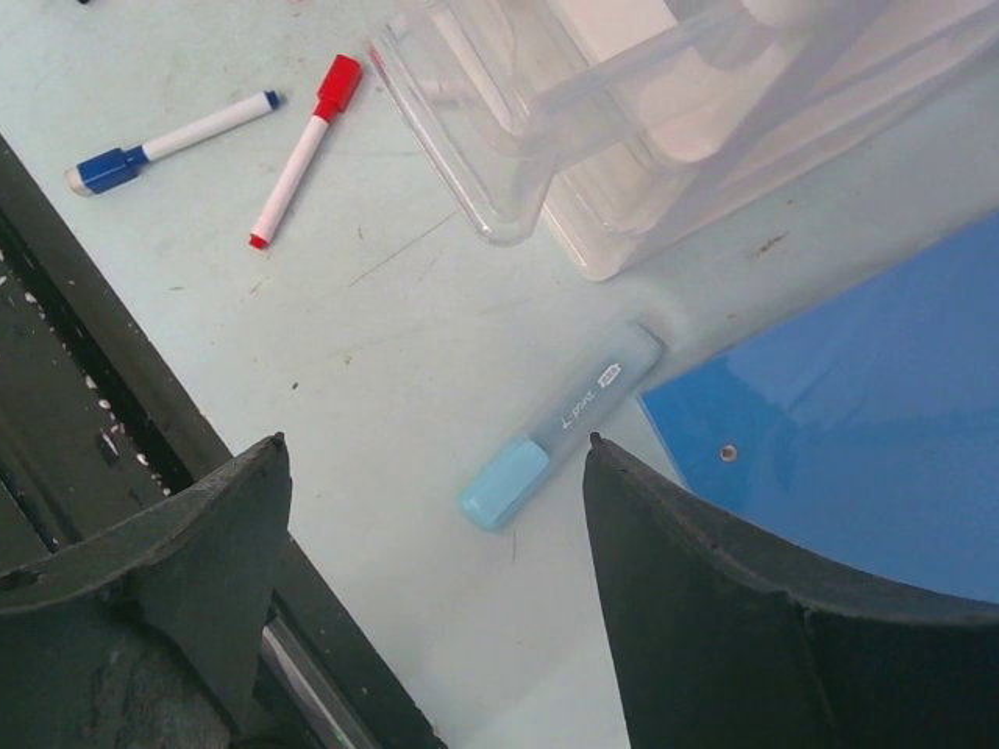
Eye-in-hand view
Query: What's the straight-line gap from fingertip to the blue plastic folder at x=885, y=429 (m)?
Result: 0.251 m
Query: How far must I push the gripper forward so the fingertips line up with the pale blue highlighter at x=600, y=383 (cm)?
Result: 11.0 cm
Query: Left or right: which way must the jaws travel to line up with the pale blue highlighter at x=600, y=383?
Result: right
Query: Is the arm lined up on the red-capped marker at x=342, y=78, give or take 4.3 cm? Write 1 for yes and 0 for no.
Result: 0
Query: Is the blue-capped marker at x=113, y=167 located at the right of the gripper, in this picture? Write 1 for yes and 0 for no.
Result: 0
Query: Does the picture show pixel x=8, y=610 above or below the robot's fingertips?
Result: below
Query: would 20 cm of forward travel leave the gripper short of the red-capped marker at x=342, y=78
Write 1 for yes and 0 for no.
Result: 1
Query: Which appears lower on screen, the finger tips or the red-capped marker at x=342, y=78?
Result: the finger tips
